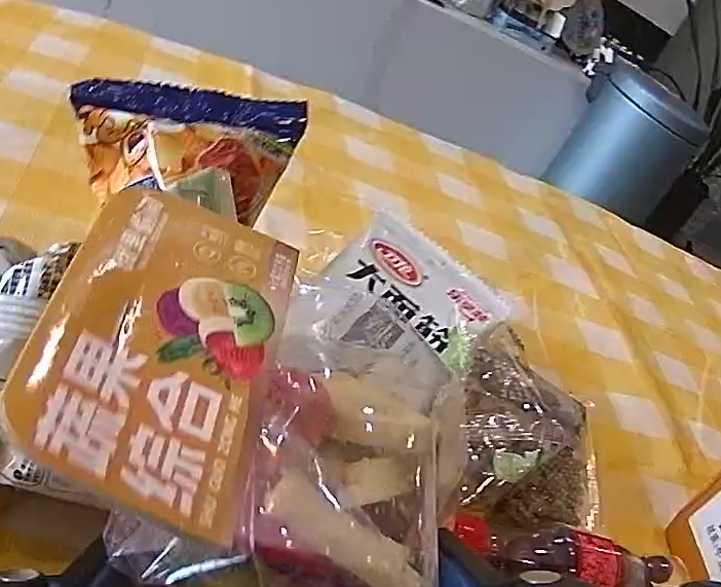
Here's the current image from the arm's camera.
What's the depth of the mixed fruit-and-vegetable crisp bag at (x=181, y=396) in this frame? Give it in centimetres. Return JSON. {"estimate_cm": 11.7}
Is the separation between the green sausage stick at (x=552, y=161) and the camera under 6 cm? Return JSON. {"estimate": null}
